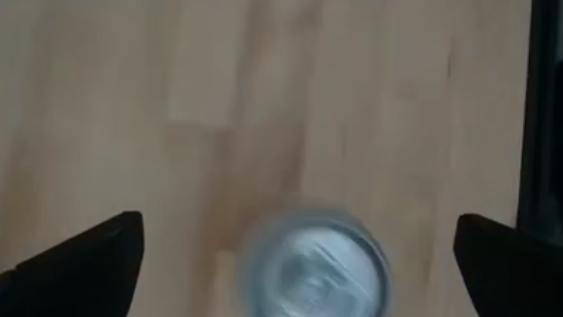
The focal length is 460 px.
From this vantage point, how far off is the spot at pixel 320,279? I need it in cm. 18.4 cm
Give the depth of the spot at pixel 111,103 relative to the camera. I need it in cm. 30.0 cm
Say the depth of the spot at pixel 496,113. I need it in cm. 32.7 cm
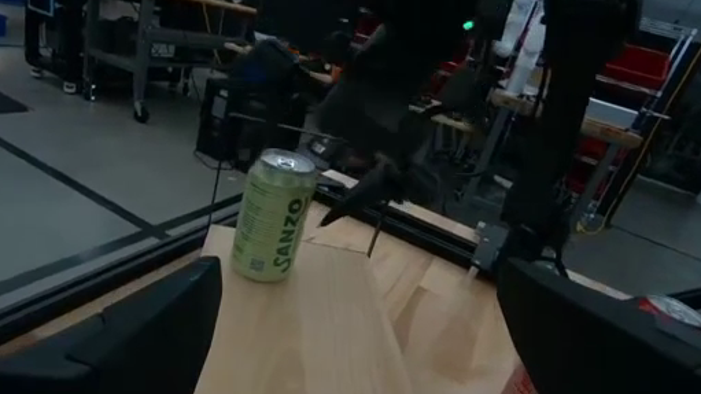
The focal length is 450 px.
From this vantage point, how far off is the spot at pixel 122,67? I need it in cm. 346.7 cm
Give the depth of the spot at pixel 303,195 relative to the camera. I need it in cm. 42.2 cm
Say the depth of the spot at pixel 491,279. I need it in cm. 70.6 cm
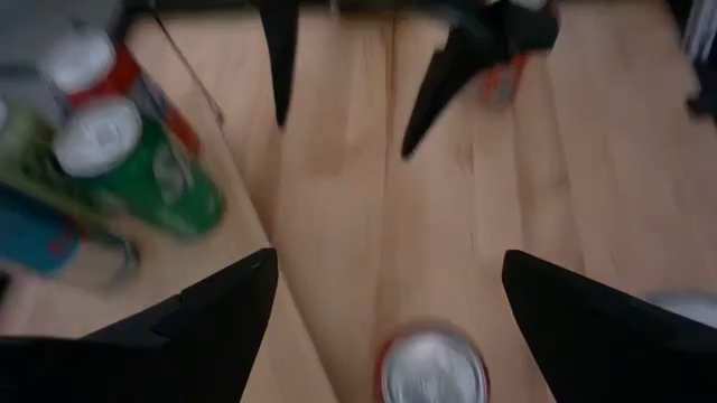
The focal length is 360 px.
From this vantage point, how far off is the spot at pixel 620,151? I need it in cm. 36.9 cm
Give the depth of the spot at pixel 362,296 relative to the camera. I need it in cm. 33.5 cm
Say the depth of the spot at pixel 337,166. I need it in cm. 40.0 cm
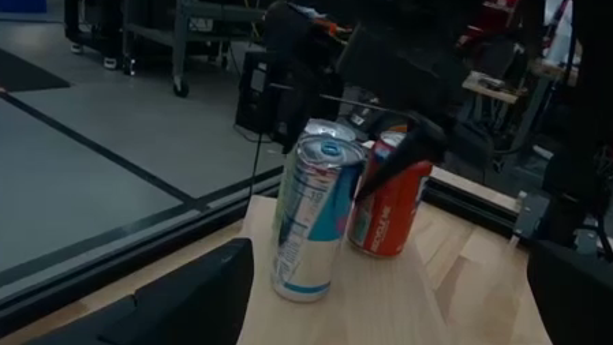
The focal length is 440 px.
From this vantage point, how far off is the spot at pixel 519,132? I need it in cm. 292.6 cm
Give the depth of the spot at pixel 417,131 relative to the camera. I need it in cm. 31.8 cm
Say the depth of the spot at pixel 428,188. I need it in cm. 75.2 cm
